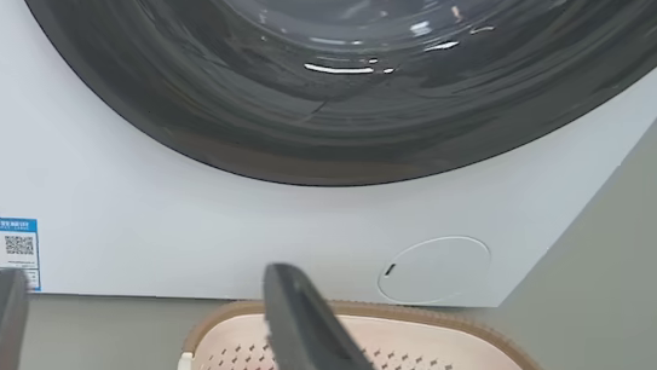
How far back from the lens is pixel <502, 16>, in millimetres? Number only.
457

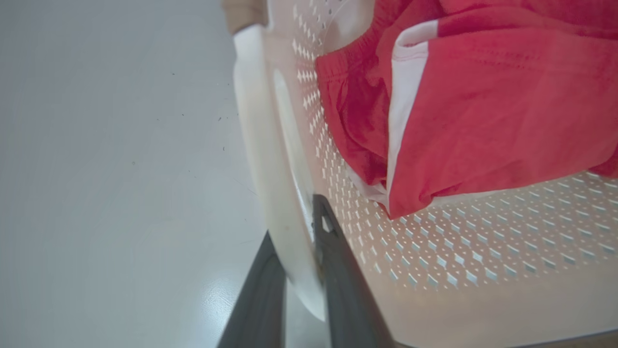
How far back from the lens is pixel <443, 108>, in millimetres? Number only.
136

